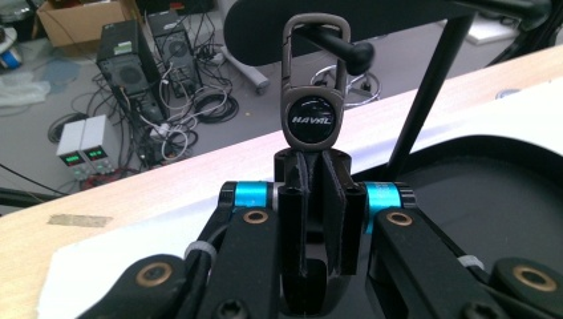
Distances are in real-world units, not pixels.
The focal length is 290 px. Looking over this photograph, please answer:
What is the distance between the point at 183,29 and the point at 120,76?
37.7 cm

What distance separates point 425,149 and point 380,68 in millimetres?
1611

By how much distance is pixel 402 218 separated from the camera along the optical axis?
0.071 metres

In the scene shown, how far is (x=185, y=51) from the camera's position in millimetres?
1456

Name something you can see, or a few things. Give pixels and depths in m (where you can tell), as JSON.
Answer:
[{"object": "grey metal carabiner keychain", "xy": [315, 100], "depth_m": 0.083}, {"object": "black horizontal hanger bar", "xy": [345, 49]}]

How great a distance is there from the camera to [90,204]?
308mm

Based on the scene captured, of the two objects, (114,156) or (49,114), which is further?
(49,114)

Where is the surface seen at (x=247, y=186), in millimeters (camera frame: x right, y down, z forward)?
(-11, 8, 91)

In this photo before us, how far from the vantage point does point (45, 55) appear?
2128mm

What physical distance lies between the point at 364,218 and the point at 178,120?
1.541m

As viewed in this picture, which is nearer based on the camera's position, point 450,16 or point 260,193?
point 260,193

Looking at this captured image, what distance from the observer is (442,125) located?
0.335m

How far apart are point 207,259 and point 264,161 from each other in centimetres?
27.0

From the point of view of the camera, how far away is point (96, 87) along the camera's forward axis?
1.785 metres

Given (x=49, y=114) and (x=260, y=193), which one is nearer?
(x=260, y=193)

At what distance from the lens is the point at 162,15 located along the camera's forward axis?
1.516 metres

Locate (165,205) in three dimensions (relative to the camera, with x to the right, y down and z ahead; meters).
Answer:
(-0.122, 0.048, 0.301)

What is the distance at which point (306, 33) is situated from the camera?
0.086 m
